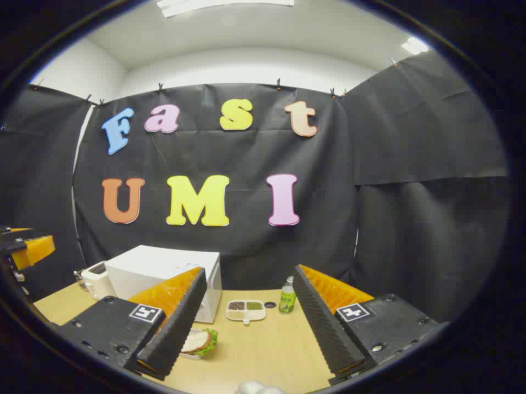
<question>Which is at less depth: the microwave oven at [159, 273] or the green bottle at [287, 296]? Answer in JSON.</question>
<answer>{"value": "microwave oven"}</answer>
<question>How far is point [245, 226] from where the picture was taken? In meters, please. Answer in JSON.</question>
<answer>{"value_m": 0.924}</answer>
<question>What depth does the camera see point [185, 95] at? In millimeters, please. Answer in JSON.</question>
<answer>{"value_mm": 877}</answer>
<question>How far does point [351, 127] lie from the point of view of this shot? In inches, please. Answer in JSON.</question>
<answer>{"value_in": 37.0}</answer>
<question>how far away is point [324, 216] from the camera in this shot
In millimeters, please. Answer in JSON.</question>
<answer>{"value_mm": 949}</answer>
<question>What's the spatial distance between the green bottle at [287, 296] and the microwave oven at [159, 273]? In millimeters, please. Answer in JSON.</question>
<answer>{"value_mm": 467}</answer>
